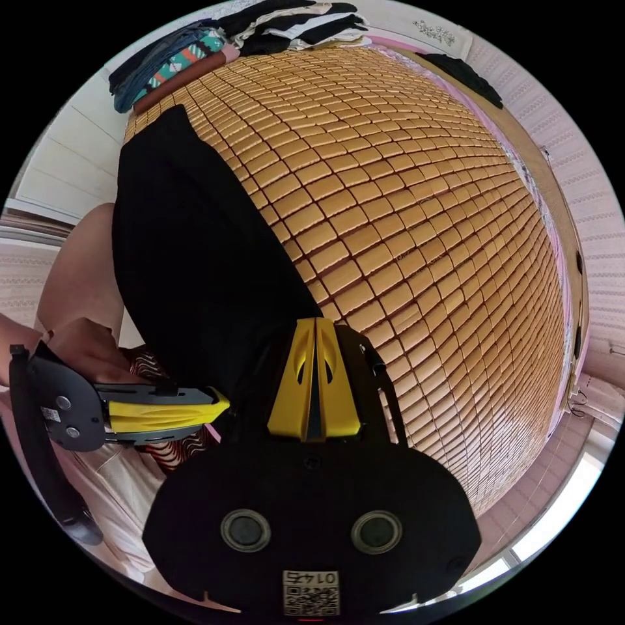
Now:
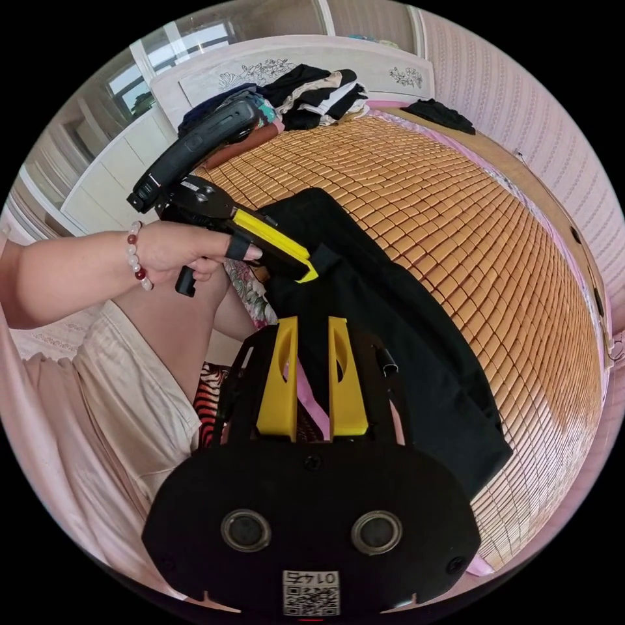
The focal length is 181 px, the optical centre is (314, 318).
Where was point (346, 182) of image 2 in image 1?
[268, 124]
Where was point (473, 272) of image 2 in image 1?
[423, 293]
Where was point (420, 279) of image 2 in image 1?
[322, 299]
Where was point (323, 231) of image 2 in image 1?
[195, 216]
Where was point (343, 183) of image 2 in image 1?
[263, 125]
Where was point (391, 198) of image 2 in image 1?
[328, 150]
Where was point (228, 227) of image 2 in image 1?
moved
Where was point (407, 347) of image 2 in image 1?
hidden
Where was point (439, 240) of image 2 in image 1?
[382, 233]
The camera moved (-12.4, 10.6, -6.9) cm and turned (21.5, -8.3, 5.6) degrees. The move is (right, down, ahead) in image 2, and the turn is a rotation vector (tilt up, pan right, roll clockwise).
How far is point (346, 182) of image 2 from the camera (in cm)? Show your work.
Same point in image 1: (268, 124)
Lens distortion: too large to triangulate
Depth by eye ≈ 32.2 cm
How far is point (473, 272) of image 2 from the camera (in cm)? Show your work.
Same point in image 1: (423, 293)
Lens distortion: too large to triangulate
Depth by eye ≈ 23.9 cm
